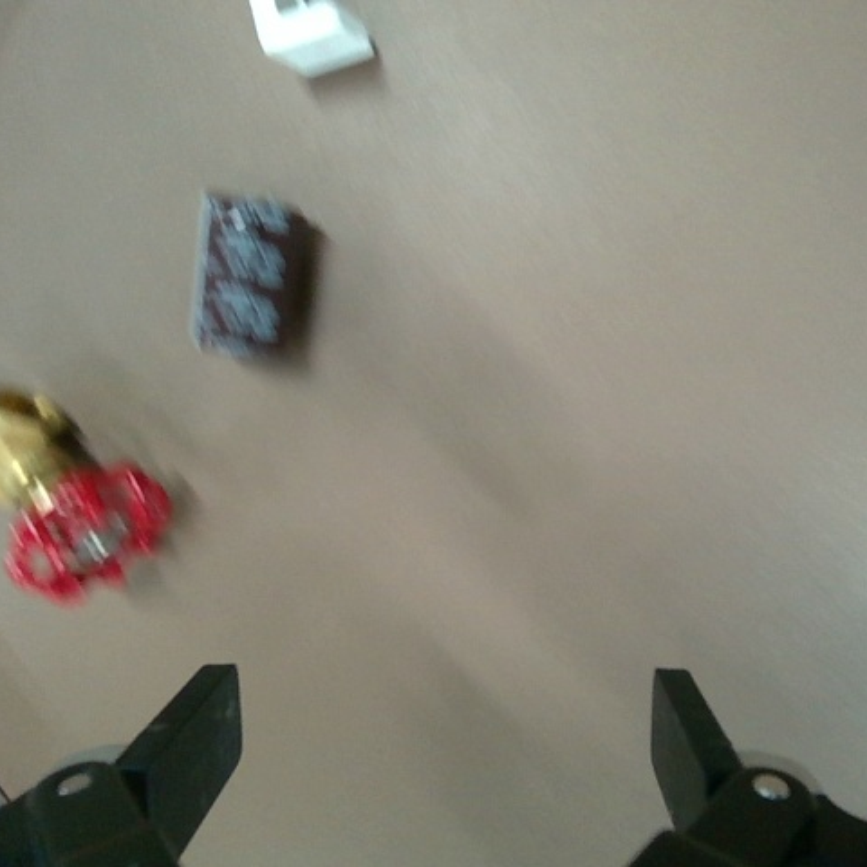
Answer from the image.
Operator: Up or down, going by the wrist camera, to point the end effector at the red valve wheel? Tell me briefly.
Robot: Should be up.
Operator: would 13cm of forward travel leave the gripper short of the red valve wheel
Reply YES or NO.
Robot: NO
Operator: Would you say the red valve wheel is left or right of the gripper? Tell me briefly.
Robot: Left for the red valve wheel.
